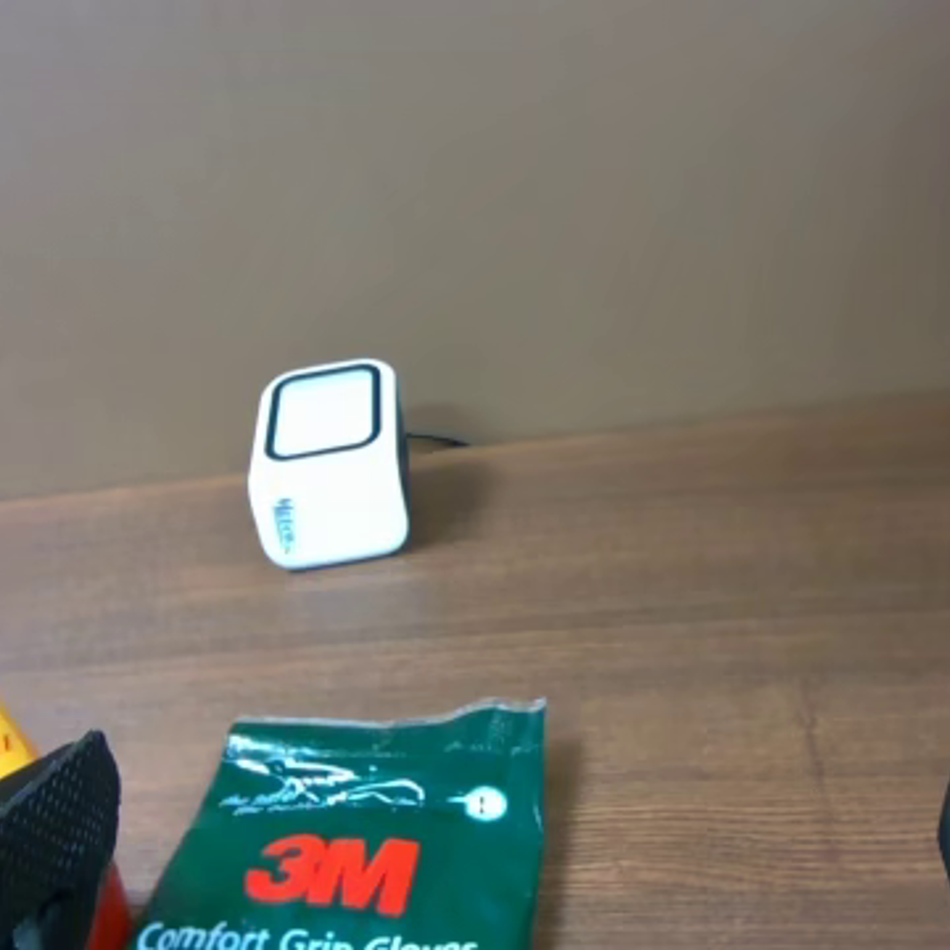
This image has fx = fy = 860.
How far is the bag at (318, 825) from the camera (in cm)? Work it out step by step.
Actual size: about 13.2 cm
Opposite edges: (193, 825), (542, 825)
Size in the image = 542 - 193 = 349 px
Distance from the camera = focal length * actual size / size in the image = 860 * 13.2 / 349 = 32.5 cm
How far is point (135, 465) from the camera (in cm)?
67.7
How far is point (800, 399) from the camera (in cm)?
61.6
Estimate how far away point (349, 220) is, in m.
0.577
